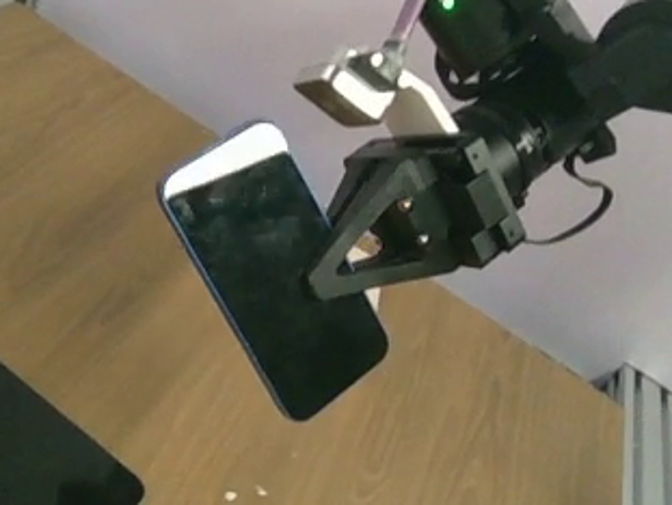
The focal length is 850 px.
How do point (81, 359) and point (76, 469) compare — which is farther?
point (81, 359)

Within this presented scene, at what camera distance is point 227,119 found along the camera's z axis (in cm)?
86.5

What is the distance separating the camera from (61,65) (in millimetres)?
760

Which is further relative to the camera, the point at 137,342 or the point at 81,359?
the point at 137,342

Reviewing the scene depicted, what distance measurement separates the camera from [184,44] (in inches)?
33.10

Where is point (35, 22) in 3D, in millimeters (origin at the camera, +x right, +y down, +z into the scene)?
(-291, -223, 789)

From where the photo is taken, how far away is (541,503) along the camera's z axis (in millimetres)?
653

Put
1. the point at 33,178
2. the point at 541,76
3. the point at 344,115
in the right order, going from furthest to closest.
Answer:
the point at 33,178
the point at 541,76
the point at 344,115

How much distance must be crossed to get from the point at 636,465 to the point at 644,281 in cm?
17.2

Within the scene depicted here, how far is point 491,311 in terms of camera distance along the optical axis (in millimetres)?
878

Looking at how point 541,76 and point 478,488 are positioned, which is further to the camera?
point 478,488

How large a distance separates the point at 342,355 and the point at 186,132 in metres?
0.404

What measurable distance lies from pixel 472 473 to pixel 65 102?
453mm

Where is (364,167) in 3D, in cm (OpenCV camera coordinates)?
(1.4, -4.6, 45.9)

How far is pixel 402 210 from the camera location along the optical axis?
0.433 meters

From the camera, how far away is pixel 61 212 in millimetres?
617

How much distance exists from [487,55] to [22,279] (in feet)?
1.078

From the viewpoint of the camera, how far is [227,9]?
2.669 feet

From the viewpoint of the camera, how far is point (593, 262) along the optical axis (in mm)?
824

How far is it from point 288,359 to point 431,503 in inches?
8.72

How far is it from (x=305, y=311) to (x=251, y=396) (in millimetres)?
173

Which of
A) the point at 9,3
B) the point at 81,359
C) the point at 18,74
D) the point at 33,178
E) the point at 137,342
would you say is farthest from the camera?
the point at 9,3

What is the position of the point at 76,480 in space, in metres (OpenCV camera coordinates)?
(-0.142, 0.124, 0.458)
